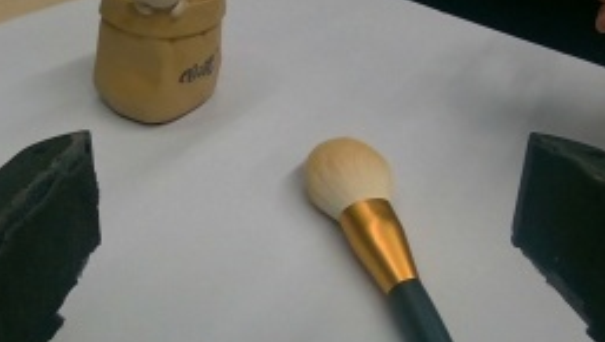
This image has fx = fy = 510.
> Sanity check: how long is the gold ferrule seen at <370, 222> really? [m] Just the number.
0.044
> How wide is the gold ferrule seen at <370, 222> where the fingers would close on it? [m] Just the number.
0.024
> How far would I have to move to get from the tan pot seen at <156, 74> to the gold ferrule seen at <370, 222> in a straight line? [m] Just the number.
0.148
